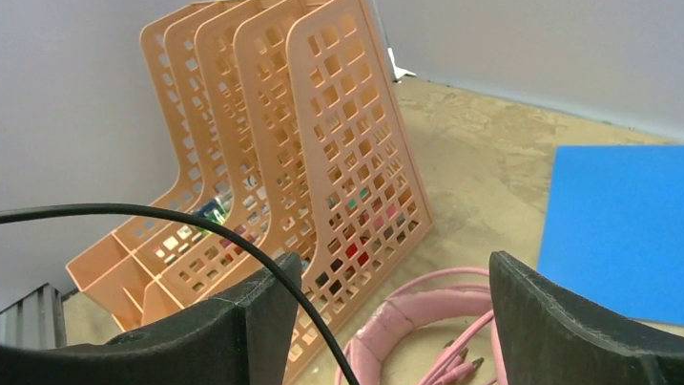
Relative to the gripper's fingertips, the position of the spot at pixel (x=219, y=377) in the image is lower.
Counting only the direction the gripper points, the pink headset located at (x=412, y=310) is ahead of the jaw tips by 9 cm.
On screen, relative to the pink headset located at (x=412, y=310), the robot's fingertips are higher.
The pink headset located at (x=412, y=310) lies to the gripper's right.
